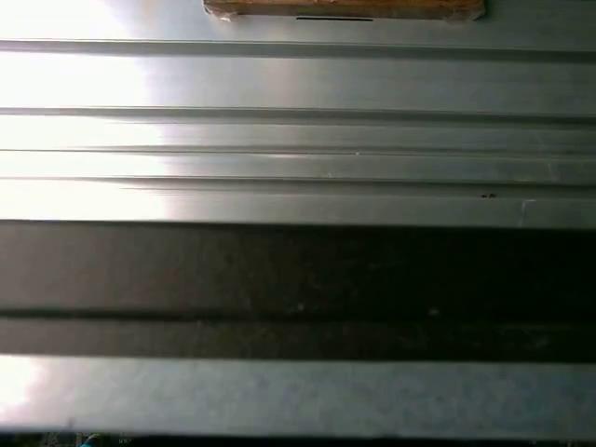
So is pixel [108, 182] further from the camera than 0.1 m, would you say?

yes

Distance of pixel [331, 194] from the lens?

around 21.1 cm

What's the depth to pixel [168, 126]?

around 21.0 cm

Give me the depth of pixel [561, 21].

around 21.6 cm

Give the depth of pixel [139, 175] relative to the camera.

around 20.8 cm

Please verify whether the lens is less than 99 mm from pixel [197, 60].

no

